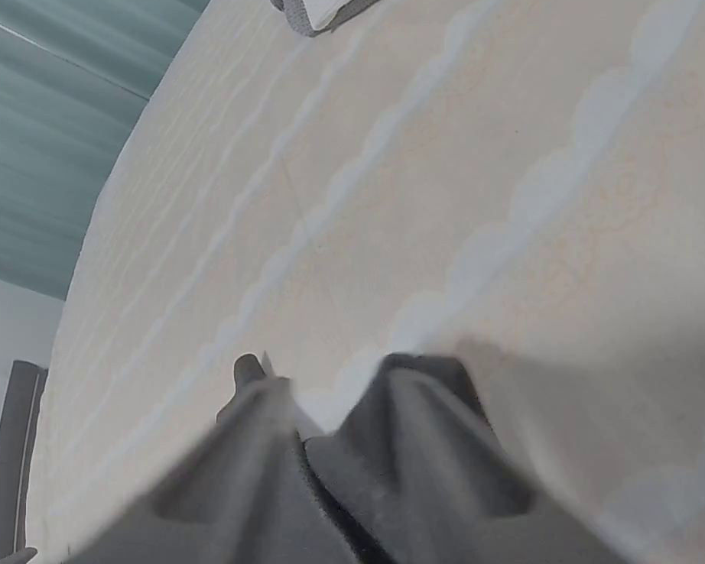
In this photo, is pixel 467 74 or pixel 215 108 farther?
pixel 215 108

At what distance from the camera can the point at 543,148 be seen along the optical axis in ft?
0.350

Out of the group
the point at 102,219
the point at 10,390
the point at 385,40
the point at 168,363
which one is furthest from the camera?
the point at 10,390

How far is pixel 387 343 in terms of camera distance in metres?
0.136

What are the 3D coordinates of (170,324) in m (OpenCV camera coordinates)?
(-0.137, 0.037, 0.293)

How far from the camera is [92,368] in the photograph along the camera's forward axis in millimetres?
494

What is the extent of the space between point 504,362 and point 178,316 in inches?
9.75

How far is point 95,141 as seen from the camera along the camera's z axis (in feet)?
4.832

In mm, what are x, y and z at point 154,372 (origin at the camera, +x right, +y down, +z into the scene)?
(-152, 76, 296)

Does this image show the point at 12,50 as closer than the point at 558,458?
No

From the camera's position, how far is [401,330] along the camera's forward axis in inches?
5.24

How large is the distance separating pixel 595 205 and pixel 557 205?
11 mm

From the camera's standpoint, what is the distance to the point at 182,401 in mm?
242

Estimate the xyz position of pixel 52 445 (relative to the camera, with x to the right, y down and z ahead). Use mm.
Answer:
(-547, 341, 636)

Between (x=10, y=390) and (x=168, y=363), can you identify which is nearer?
(x=168, y=363)

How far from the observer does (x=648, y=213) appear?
3.24 inches

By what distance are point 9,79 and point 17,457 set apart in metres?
1.856

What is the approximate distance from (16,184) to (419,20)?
2182mm

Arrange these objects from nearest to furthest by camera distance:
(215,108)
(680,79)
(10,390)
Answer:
(680,79) < (215,108) < (10,390)

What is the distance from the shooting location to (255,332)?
19.9cm

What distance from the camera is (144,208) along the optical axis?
517 millimetres

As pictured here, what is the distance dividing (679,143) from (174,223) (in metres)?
0.383

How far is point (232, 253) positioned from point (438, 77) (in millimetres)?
163
